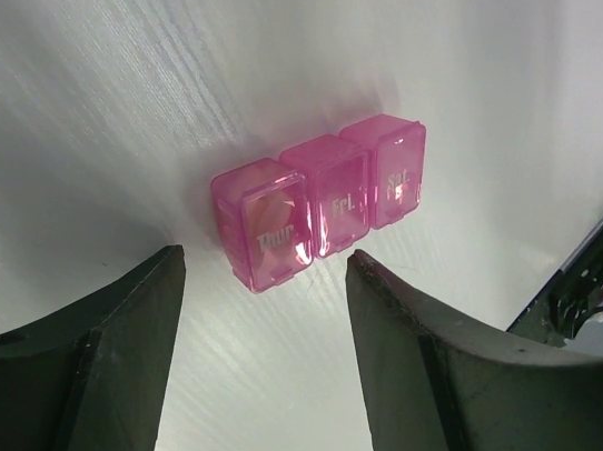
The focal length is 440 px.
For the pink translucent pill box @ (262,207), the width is 3.2 centimetres.
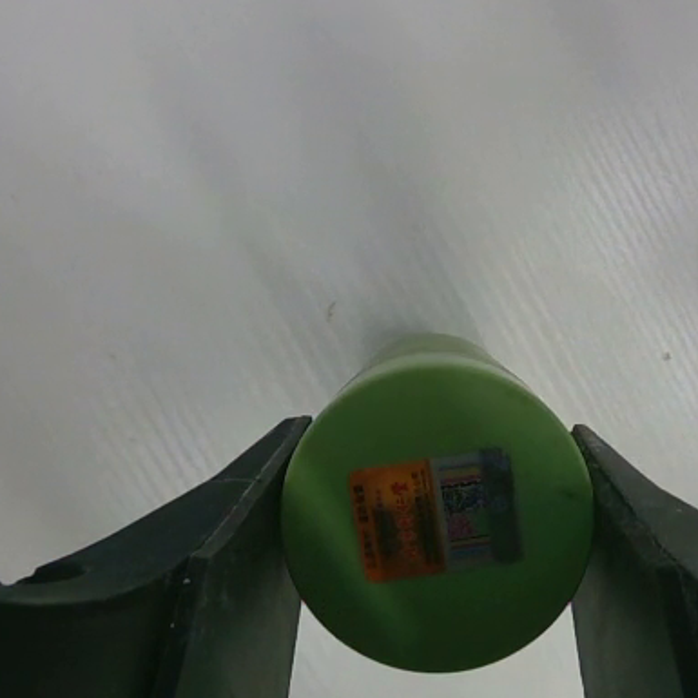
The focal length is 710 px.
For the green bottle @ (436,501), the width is 4.8 centimetres.
